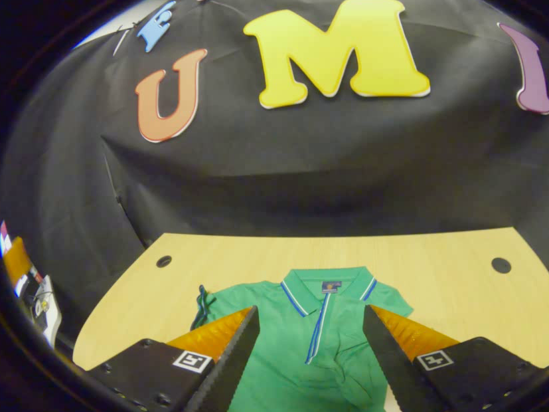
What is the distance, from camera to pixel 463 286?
24.4 centimetres

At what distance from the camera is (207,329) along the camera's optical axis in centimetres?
10.2

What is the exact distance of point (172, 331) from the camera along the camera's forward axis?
29.5 centimetres

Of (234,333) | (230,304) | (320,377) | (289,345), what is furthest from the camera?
(230,304)

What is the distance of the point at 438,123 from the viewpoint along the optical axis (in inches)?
11.22

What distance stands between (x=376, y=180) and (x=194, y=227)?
1.999 feet

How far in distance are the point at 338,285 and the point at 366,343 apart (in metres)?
0.14

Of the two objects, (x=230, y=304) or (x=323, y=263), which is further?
(x=323, y=263)

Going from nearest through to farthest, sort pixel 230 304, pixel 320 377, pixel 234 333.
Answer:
pixel 234 333, pixel 320 377, pixel 230 304

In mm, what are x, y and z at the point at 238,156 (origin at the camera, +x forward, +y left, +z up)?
(497, 89, 135)

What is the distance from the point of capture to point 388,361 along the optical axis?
6.9 cm

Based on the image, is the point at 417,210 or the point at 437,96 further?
the point at 417,210

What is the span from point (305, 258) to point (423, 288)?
25.4 cm

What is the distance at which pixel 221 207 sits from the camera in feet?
2.02

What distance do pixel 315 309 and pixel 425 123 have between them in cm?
43.4

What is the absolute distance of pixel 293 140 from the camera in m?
0.43

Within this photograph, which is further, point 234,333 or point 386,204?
point 386,204

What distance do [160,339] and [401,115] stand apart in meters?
0.66

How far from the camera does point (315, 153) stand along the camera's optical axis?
0.43 m

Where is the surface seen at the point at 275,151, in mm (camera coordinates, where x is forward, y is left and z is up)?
(460, 0, 137)

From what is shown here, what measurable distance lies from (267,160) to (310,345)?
422 millimetres

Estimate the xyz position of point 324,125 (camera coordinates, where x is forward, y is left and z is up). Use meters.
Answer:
(0.389, -0.095, 0.184)

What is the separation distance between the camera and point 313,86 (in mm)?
353
